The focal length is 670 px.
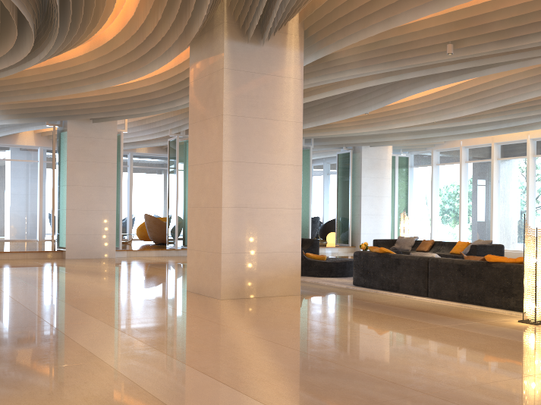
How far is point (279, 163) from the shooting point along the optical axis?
378 inches

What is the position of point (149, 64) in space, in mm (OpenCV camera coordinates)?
(-2012, -2312, 11562)

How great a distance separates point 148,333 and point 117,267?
8.68 m

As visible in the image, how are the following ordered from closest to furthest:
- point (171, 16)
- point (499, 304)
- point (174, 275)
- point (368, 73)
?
point (499, 304), point (171, 16), point (368, 73), point (174, 275)

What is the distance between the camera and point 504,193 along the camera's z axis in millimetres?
19927

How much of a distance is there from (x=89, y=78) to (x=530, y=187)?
40.9ft

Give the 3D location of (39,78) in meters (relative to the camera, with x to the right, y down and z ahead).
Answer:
(-4.51, -2.43, 13.77)

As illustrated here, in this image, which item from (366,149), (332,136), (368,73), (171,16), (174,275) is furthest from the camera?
(366,149)

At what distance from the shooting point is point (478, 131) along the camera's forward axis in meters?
17.6

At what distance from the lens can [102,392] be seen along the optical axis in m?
4.34

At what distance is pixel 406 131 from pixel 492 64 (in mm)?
8868

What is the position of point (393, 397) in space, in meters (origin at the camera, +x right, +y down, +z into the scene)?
(0.76, 1.22, 4.12)

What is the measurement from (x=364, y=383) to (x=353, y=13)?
559 centimetres

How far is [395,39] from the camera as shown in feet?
33.0

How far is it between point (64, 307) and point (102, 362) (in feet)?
11.1

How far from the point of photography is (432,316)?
7580 millimetres

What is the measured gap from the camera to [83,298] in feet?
30.5

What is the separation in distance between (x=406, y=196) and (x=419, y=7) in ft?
52.6

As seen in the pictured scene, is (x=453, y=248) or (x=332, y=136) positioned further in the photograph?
(x=332, y=136)

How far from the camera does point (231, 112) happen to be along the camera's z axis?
30.4 ft

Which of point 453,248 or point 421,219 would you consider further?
point 421,219

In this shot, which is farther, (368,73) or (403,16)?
(368,73)

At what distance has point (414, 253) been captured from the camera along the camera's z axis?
32.6ft
